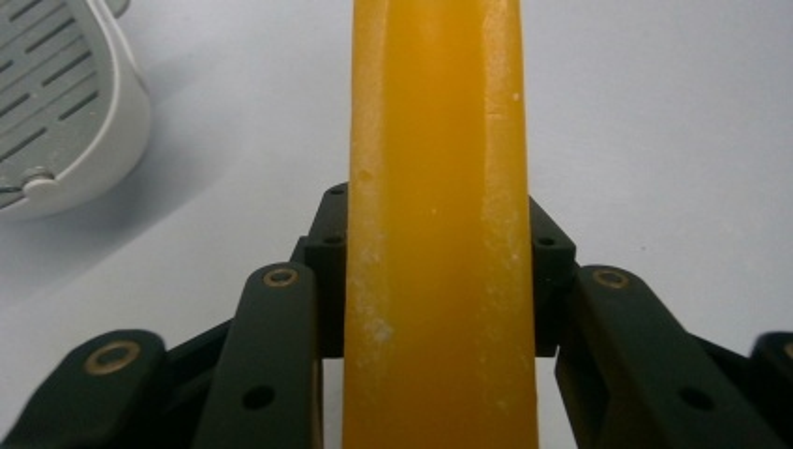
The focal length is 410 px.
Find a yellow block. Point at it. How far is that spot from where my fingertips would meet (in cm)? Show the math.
Where the fingertips would meet: at (414, 207), depth: about 10.8 cm
Yellow block: at (438, 345), depth: about 7.0 cm
Forward = object depth - fingertip depth = 7.0 - 10.8 = -3.8 cm
Right of the fingertips: about 0.2 cm
Down from the fingertips: about 2.5 cm
Straight-line distance = sqrt(forward^2 + right^2 + down^2) = sqrt((-3.8)^2 + 0.2^2 + 2.5^2) = 4.6 cm
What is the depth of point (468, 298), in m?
0.071
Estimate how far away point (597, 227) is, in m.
0.203
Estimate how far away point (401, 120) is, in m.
0.076
